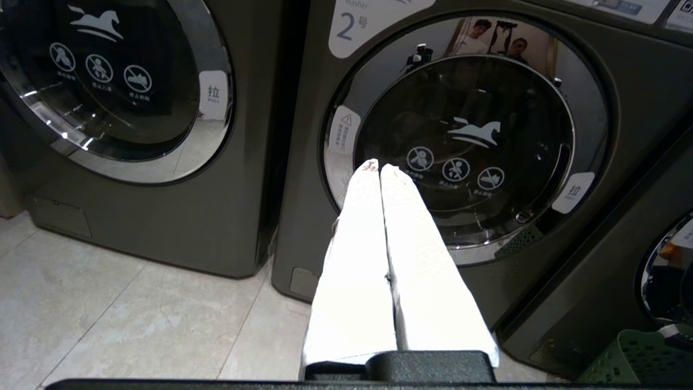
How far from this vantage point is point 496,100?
2.054ft

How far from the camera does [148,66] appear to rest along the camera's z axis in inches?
26.89

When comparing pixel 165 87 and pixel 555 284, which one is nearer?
pixel 165 87

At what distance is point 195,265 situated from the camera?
3.350ft

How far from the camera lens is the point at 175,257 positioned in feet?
3.30

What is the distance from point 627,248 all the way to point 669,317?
8.58 inches

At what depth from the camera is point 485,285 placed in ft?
2.91

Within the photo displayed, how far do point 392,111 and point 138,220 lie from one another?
0.72m

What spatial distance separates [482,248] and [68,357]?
0.98m

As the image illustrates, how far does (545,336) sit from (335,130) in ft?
2.62

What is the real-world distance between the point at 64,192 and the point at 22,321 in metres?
0.32

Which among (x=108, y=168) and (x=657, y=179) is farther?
(x=108, y=168)

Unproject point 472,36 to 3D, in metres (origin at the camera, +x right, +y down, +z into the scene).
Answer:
(0.198, -0.255, 0.562)

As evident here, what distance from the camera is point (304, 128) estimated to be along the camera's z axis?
716 mm

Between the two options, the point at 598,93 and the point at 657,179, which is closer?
the point at 598,93

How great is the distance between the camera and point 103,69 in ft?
2.29

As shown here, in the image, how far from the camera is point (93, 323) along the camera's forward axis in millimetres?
877

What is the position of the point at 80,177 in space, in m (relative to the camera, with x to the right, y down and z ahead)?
(-0.656, -0.047, 0.869)

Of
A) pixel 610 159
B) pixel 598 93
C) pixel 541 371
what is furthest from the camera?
pixel 541 371

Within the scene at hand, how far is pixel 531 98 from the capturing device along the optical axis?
614 mm

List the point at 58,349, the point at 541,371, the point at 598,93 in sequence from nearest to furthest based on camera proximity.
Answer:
the point at 598,93, the point at 58,349, the point at 541,371

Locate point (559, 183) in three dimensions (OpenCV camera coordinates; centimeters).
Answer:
(41.7, -2.6, 69.7)

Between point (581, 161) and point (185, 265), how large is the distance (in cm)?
101.1
